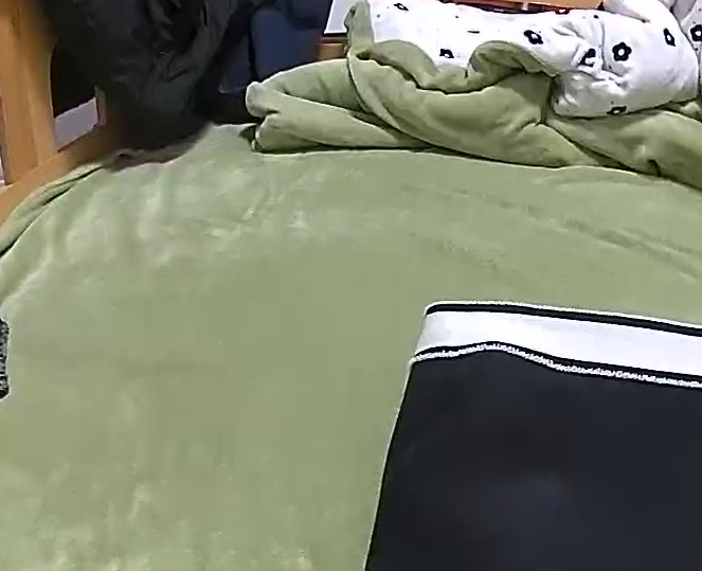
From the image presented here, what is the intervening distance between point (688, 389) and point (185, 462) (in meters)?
0.293

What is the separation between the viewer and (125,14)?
0.792 metres

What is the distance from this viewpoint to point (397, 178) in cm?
78.6

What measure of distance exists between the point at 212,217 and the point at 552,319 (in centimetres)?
43.9

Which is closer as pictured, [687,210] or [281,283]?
[281,283]

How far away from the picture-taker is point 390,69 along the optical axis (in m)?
0.878

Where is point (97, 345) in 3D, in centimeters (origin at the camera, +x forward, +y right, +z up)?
(49.9, -20.4, -3.5)

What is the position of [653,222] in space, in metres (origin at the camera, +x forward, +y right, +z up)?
(0.674, 0.326, 0.083)

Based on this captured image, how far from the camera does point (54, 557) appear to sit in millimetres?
311

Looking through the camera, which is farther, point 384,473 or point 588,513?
point 384,473

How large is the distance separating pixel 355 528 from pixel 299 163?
61.3cm

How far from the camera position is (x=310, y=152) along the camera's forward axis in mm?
895

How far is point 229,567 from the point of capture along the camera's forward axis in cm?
29.7

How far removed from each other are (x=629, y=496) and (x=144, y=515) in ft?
0.840

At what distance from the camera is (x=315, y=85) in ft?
2.989

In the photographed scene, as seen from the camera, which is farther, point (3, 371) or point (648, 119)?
point (648, 119)

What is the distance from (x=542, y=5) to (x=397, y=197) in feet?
1.850

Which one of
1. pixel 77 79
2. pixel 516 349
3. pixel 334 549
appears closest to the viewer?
pixel 334 549

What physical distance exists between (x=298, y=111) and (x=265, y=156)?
0.075 m

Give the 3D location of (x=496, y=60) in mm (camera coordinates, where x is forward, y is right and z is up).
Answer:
(814, 168, 302)

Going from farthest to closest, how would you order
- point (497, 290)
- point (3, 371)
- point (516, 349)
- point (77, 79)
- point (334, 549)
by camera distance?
point (77, 79) > point (497, 290) > point (3, 371) > point (516, 349) > point (334, 549)

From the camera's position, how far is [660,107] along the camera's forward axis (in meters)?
0.798

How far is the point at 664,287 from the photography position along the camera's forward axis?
1.779ft
